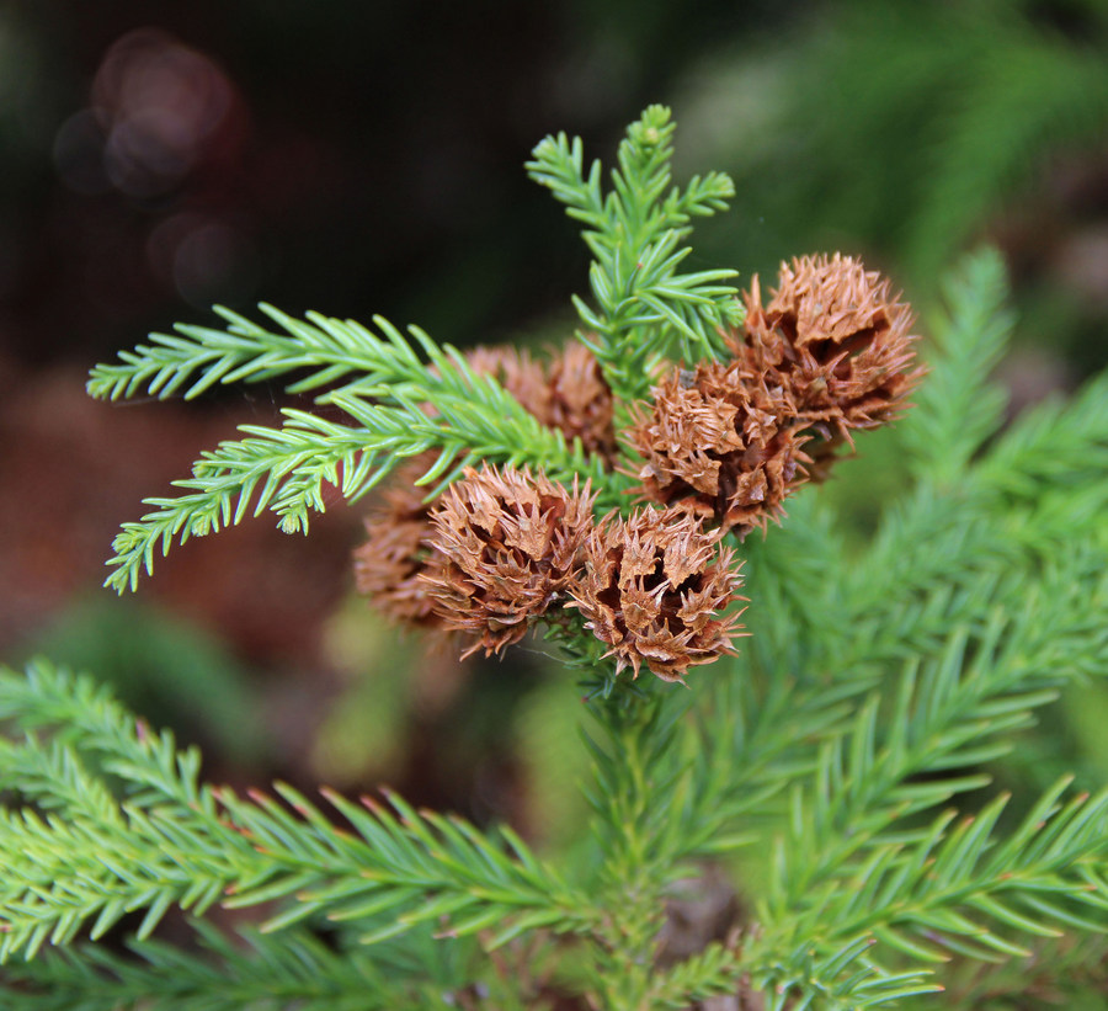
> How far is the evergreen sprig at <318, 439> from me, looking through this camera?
Around 15.9 cm.
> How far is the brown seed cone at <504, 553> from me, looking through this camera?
Around 15.5 cm.
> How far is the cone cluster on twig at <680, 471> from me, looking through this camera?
Around 16.0 cm.
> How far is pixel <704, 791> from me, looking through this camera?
Around 19.8 cm.
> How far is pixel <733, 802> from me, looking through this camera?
Around 19.8 cm.
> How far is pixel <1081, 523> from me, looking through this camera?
Around 22.0 cm.
